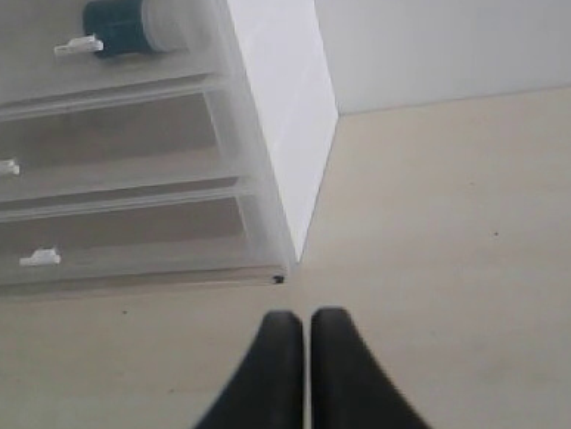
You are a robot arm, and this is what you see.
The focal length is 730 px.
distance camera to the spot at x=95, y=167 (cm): 50.7
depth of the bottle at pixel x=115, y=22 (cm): 42.3
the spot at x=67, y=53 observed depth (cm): 43.5
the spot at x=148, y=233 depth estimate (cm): 52.1
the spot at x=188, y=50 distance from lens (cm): 42.9
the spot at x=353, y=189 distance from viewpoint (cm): 58.0
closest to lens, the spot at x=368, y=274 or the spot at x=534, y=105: spot at x=368, y=274
